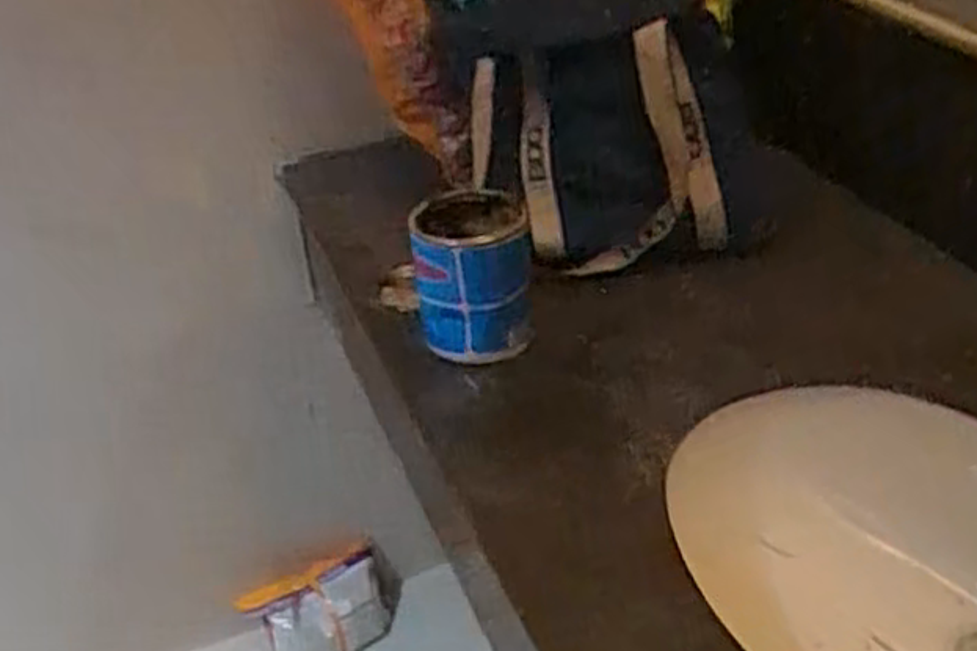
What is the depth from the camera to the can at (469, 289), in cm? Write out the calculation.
Edges: (471, 190), (472, 366)
Real size across the line of sight ≈ 16.1 cm
Size in the image = √((472 − 471)² + (366 − 190)²) = 176 px
Focal length ≈ 1040 px
Depth = focal length × real size ÷ size in the image = 1040 × 16.1 ÷ 176 = 95.1 cm
